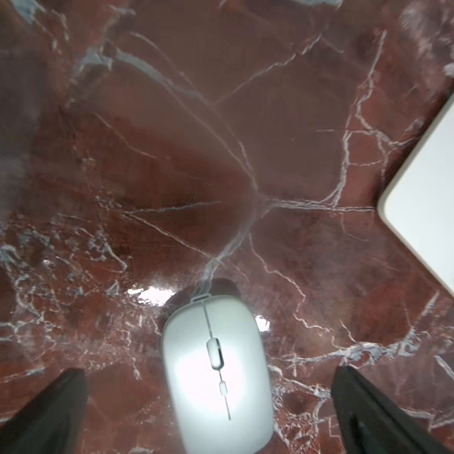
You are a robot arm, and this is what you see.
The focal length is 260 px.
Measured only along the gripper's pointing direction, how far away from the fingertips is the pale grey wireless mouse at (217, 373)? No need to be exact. 0.03 m
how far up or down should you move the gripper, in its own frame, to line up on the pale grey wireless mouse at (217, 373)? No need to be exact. 0.04 m down
